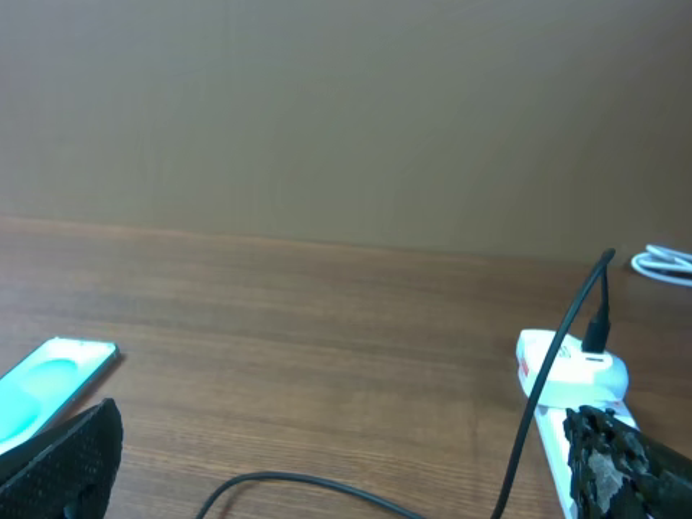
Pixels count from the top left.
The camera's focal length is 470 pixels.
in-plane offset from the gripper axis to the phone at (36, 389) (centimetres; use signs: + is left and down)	(23.7, 16.5)
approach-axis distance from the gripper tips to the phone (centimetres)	20.4
